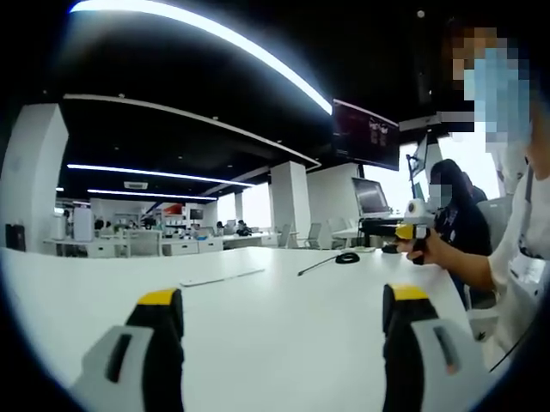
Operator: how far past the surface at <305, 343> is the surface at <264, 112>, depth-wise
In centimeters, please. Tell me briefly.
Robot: Depth difference is 278 centimetres.
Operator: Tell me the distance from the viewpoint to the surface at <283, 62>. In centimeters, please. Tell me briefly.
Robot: About 153 centimetres.
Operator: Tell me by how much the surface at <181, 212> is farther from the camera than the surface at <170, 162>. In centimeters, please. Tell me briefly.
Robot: 196 centimetres behind.
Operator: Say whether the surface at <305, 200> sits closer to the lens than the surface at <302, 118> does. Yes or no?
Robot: No
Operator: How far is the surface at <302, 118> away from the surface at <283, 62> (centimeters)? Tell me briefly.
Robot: That's roughly 172 centimetres.
